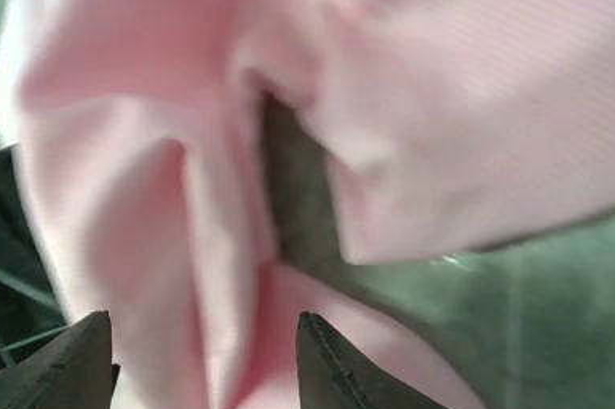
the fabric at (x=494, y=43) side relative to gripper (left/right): right
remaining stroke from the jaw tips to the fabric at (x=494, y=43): 3.8 centimeters
